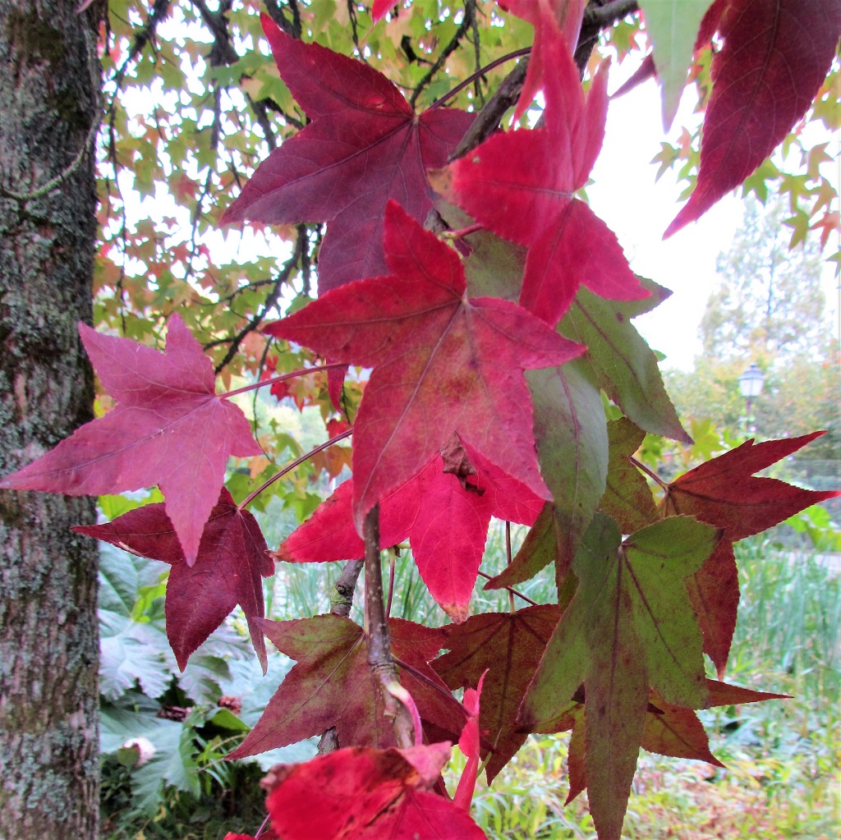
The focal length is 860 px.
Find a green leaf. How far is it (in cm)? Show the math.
Location: (624, 357)
Endpoints: (582, 286), (676, 440)
Span in the image = √((676 − 582)² + (440 − 286)²) = 180 px
True span ≈ 8.5 cm
Depth = focal length × true span ÷ span in the image = 860 × 8.5 ÷ 180 = 40.6 cm
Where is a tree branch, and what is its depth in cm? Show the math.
Location: (383, 635)
Endpoints: (365, 515), (401, 746)
Span in the image = √((401 − 365)² + (746 − 515)²) = 234 px
True span ≈ 9.4 cm
Depth = focal length × true span ÷ span in the image = 860 × 9.4 ÷ 234 = 34.5 cm
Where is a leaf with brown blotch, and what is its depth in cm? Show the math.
Location: (429, 365)
Endpoints: (369, 280), (540, 497)
Span in the image = √((540 − 369)² + (497 − 280)²) = 276 px
True span ≈ 10.6 cm
Depth = focal length × true span ÷ span in the image = 860 × 10.6 ÷ 276 = 33.0 cm
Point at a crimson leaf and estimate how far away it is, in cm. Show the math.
Location: (346, 156)
Endpoints: (338, 285), (351, 58)
Span in the image = √((351 − 338)² + (285 − 58)²) = 227 px
True span ≈ 11.6 cm
Depth = focal length × true span ÷ span in the image = 860 × 11.6 ÷ 227 = 43.9 cm
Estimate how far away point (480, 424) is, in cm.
33.1
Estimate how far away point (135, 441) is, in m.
0.419
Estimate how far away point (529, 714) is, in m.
0.386
